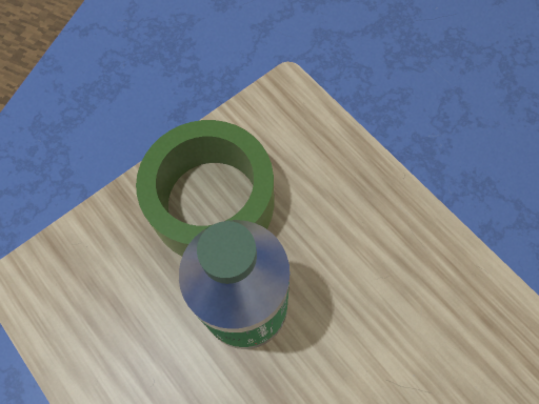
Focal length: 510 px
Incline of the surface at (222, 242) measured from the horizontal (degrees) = 0
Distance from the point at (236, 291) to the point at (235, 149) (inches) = 6.6
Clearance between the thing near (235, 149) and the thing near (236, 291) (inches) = 0.3
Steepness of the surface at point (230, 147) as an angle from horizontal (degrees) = 89
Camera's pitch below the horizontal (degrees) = 68
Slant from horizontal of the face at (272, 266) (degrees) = 57
